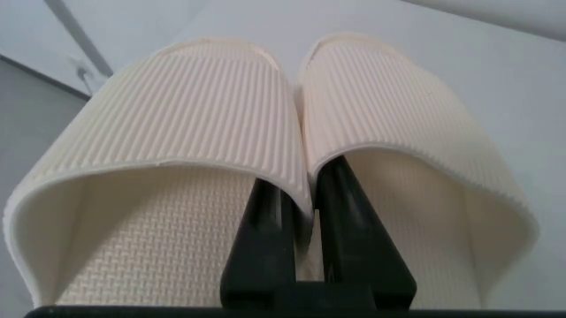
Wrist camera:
Depth estimate for the surface at (x=491, y=122), please. In centimeters, please. -> 26.6 centimeters
